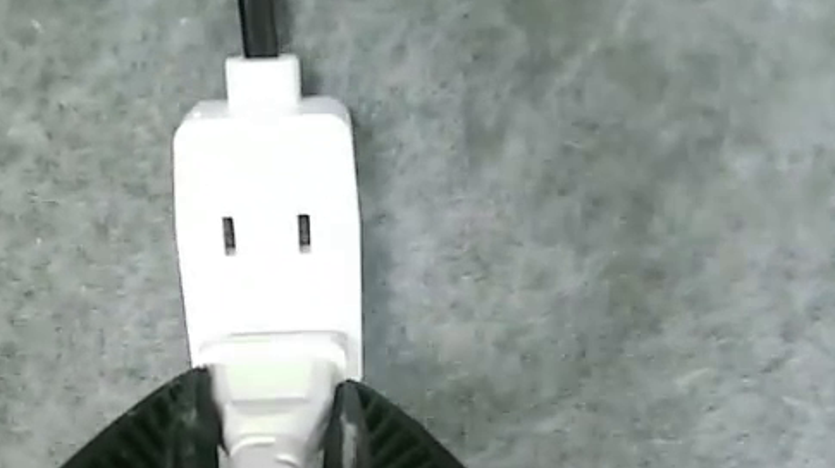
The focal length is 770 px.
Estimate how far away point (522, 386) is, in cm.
15.6
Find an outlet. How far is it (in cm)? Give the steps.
Location: (265, 219)
Opposite edges: (262, 59), (270, 333)
Size in pixels = √((270 - 262)² + (333 - 59)²) = 274 px
Actual size ≈ 4.5 cm
Distance from the camera = focal length × actual size / size in pixels = 770 × 4.5 / 274 = 12.6 cm
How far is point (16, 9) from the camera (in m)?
0.12
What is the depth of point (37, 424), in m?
0.16
